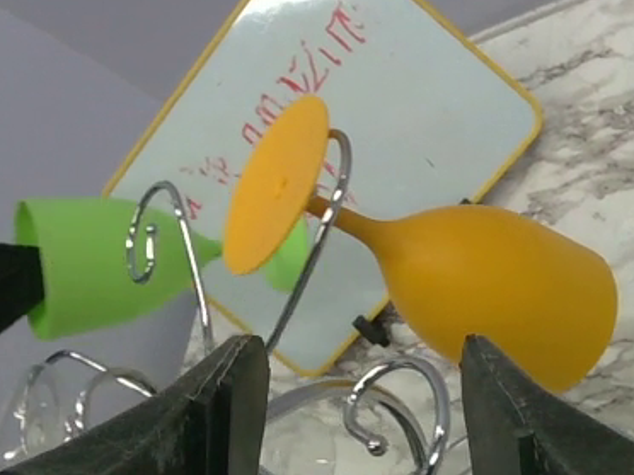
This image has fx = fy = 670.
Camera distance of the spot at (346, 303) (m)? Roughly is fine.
0.65 m
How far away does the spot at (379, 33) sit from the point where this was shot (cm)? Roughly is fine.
60 cm
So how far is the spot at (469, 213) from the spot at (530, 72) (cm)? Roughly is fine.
43 cm
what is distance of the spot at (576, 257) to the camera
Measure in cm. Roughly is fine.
30 cm
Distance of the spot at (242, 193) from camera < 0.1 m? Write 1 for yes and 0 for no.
0
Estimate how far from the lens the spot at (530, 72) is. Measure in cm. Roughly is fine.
66 cm
